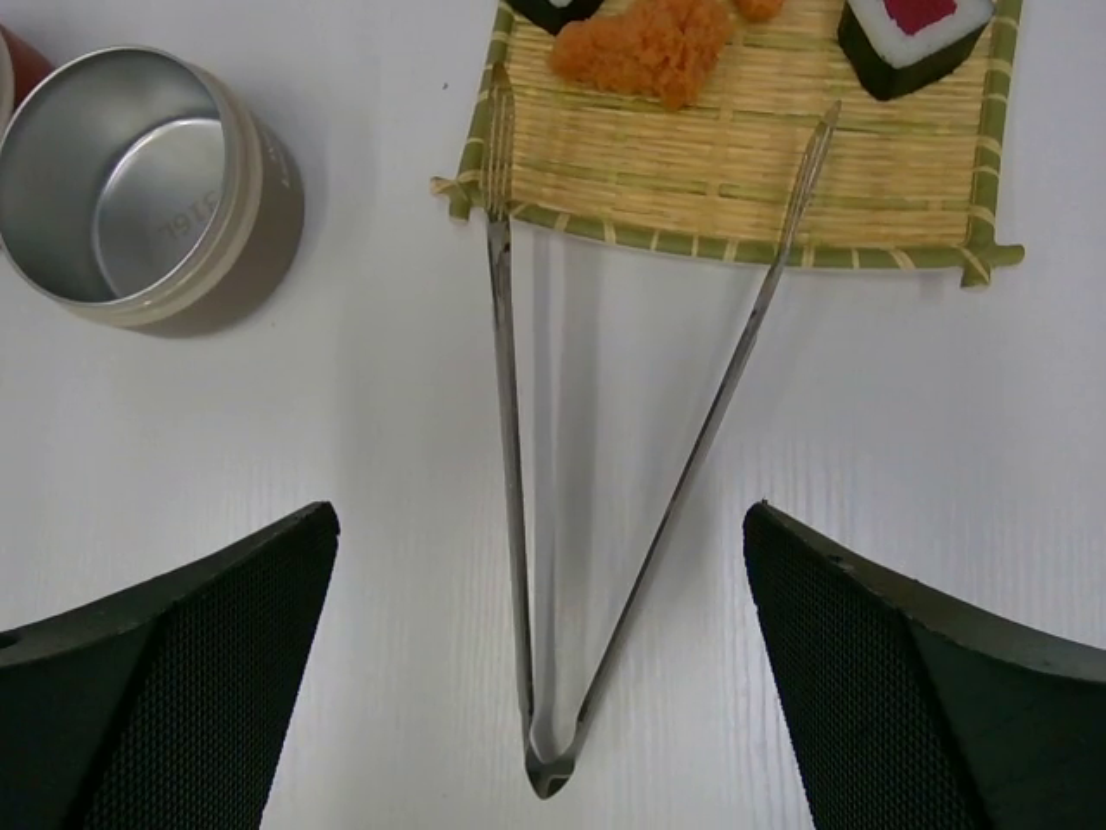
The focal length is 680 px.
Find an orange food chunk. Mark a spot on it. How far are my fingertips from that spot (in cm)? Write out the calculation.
Where the fingertips would meet: pixel (535, 513), depth ≈ 14.9 cm
Orange food chunk: pixel (659, 51), depth ≈ 25.8 cm
Ahead = object depth − fingertip depth = 25.8 − 14.9 = 10.9 cm
Right of the fingertips ≈ 4.5 cm
Down from the fingertips ≈ -16.2 cm
Distance = √(ahead² + right² + down²) = √(10.9² + 4.5² + (-16.2)²) = 20.0 cm
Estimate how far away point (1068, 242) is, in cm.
25.8
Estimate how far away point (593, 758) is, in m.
0.269
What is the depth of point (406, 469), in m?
0.293
